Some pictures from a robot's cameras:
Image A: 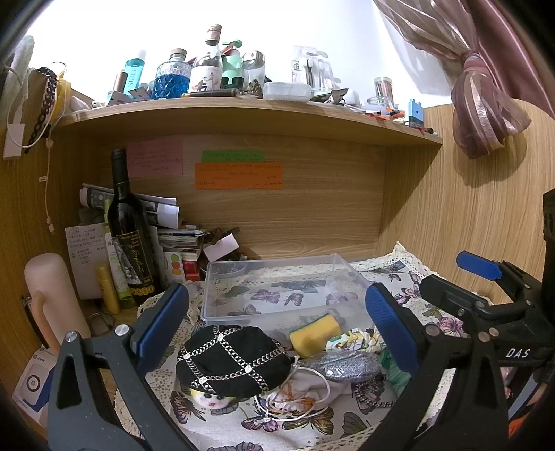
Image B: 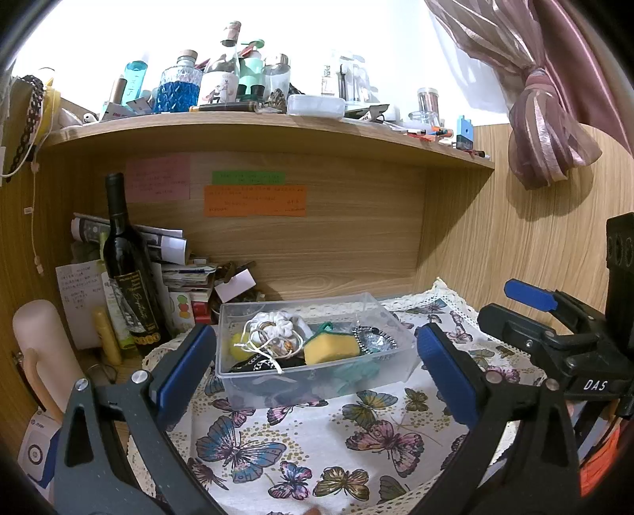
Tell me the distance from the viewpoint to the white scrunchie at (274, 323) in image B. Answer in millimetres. 283 mm
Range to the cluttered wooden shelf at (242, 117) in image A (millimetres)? 305 mm
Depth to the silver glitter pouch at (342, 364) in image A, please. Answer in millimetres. 193 mm
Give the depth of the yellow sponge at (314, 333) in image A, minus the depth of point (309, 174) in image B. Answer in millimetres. -236 mm
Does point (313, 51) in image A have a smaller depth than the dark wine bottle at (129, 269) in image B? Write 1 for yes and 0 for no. 0
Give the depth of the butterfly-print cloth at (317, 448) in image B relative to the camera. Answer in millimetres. 205 mm
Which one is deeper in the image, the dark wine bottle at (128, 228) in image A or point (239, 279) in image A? Point (239, 279) in image A
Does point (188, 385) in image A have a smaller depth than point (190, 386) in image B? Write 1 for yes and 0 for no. 0
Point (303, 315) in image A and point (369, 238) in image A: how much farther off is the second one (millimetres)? 356 mm
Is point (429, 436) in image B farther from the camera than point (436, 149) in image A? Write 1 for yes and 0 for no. 0
